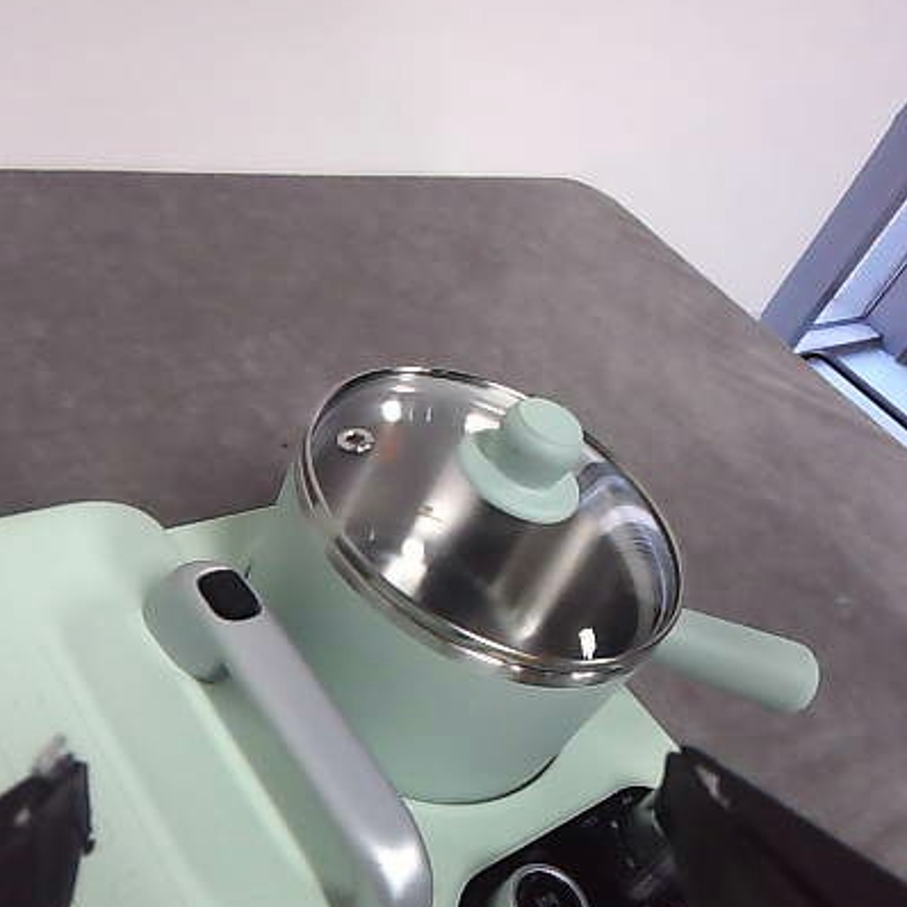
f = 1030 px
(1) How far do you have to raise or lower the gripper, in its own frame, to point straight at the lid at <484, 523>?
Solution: Down: 55 mm
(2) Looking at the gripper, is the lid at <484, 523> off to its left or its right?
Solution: Right
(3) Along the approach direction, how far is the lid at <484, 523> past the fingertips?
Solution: ~247 mm
